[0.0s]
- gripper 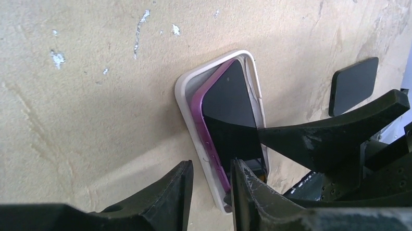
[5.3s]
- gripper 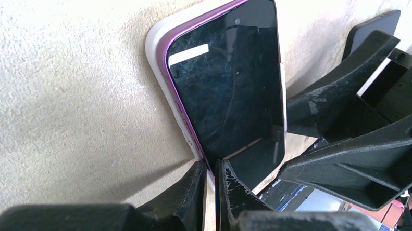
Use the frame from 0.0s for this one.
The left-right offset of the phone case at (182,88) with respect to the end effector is 2.2 cm to the left.
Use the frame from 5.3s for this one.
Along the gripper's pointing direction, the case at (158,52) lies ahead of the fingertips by 0.9 cm.
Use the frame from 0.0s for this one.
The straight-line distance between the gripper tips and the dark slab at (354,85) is 31.0 cm.
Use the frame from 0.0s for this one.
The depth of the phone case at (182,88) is 15.9 cm.
